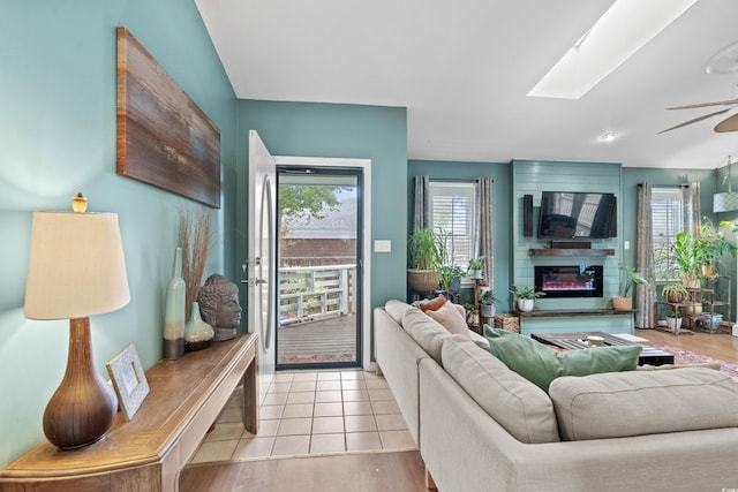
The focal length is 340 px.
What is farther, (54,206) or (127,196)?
(127,196)

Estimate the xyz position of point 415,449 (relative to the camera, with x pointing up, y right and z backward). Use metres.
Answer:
(-1.19, 0.27, -1.96)

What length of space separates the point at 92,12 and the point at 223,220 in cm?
172

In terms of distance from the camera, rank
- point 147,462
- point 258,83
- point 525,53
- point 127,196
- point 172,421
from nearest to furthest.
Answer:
point 147,462 < point 172,421 < point 127,196 < point 525,53 < point 258,83

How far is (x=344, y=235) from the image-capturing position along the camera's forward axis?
4980 millimetres

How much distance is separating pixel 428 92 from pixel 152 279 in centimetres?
264

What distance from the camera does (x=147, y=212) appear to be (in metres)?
1.49

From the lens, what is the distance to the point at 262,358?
273 centimetres

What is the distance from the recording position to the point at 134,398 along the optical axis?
1101 mm

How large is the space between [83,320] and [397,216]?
8.85 feet

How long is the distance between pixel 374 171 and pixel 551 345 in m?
2.38

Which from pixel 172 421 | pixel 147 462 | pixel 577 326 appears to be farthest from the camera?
pixel 577 326

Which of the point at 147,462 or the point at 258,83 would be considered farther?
the point at 258,83

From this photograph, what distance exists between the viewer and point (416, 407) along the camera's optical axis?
5.54 ft

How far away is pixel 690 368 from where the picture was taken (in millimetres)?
1203

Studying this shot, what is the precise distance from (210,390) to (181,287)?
0.54 m

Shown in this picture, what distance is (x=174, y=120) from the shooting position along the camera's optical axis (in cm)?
169

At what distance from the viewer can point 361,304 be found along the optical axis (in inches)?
132

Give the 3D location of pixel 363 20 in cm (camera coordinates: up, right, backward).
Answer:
(144, -3, -214)

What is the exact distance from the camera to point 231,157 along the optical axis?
117 inches

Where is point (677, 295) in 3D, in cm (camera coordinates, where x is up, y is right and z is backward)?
(-74, 460, -502)

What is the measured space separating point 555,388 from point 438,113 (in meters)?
3.06

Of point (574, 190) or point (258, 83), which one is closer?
point (258, 83)
